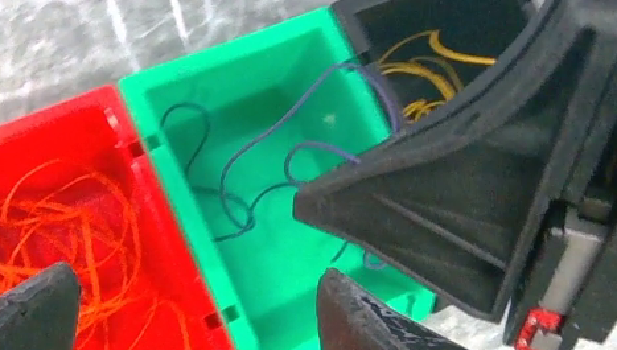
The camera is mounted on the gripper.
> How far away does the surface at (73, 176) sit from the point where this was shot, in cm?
31.1
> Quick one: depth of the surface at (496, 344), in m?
0.389
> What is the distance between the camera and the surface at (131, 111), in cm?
26.5
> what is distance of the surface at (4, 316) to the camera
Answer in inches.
3.8
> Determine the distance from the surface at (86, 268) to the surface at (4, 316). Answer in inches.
8.8
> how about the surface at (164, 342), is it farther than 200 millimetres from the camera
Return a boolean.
true
